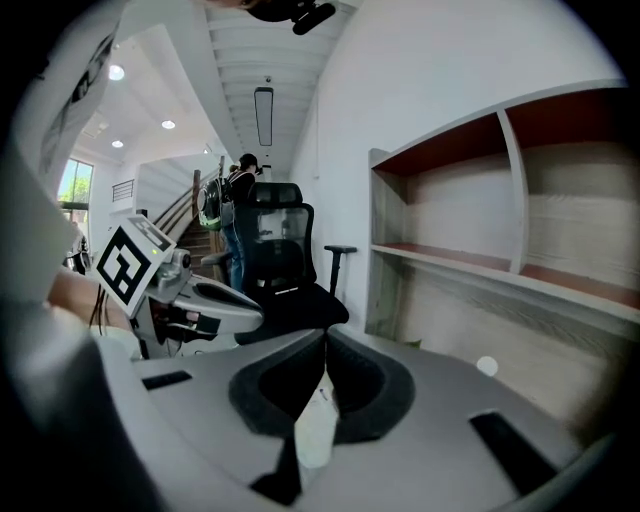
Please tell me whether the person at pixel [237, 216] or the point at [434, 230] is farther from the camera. person at pixel [237, 216]
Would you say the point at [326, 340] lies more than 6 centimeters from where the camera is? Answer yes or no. yes
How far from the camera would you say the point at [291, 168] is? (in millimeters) 3090
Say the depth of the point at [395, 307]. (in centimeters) 45.4
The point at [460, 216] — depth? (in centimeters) 26.3
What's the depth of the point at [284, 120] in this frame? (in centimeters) 183.0
